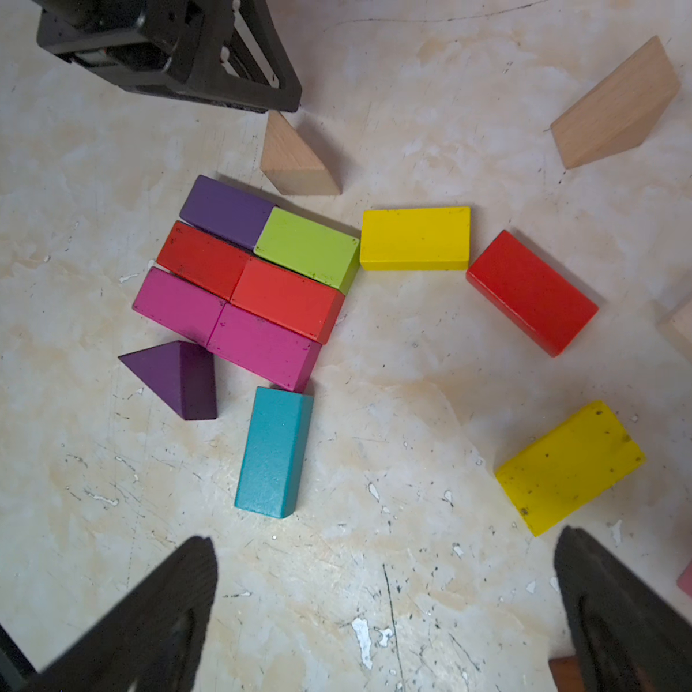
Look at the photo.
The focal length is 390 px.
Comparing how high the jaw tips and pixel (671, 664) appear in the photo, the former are higher.
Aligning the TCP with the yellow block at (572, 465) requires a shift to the right.
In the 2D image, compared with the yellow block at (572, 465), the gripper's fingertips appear lower.
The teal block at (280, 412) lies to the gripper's left.
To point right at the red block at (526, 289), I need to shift 3 inches to the right and 1 inch up.
